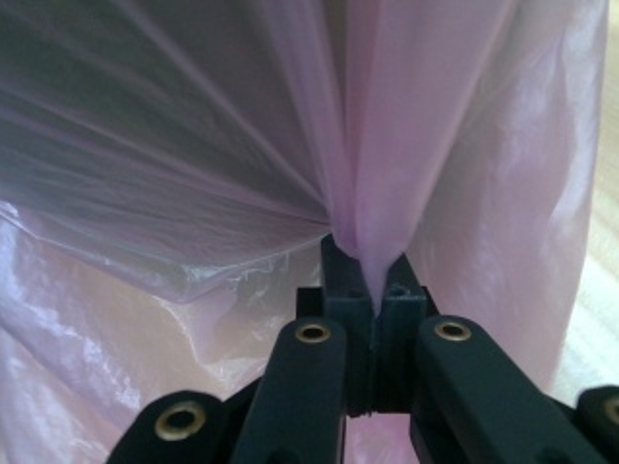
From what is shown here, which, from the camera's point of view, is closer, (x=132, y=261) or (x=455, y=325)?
(x=455, y=325)

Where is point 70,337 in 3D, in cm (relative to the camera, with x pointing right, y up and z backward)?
(-9.7, -4.3, -17.2)

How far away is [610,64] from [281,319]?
7.75 inches

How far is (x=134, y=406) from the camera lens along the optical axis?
15.3 cm

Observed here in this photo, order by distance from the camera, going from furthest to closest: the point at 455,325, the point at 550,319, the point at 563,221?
the point at 563,221, the point at 550,319, the point at 455,325

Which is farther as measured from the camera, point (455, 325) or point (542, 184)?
point (542, 184)

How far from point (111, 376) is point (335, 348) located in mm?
132

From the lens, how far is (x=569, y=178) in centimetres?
16.9

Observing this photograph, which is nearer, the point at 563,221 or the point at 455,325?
the point at 455,325

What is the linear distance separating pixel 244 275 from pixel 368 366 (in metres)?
0.098

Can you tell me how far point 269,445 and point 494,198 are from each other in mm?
147

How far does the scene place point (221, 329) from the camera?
0.164 metres

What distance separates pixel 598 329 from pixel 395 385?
0.102 meters

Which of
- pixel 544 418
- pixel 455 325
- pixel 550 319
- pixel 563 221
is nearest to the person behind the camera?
pixel 544 418

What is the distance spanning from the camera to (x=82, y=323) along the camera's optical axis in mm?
174

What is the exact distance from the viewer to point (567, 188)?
0.167 metres

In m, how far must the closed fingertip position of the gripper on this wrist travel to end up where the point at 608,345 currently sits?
0.096

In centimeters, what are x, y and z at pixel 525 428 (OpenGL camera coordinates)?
(2.6, -2.3, -4.9)

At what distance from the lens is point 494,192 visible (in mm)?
167

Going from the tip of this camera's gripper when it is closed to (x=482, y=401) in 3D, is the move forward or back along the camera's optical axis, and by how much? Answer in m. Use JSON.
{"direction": "back", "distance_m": 0.058}

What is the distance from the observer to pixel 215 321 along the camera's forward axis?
0.166m

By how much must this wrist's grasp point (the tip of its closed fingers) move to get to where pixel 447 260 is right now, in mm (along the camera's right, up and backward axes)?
(43, -5, -51)

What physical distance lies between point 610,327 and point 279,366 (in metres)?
0.132

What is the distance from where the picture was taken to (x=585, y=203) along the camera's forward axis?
0.163m

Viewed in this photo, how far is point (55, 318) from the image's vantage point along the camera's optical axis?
176mm

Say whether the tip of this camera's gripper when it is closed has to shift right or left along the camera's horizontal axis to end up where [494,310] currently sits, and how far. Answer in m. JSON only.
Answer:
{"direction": "right", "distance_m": 0.053}

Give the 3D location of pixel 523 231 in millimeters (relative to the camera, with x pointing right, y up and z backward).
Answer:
(83, 0, -161)
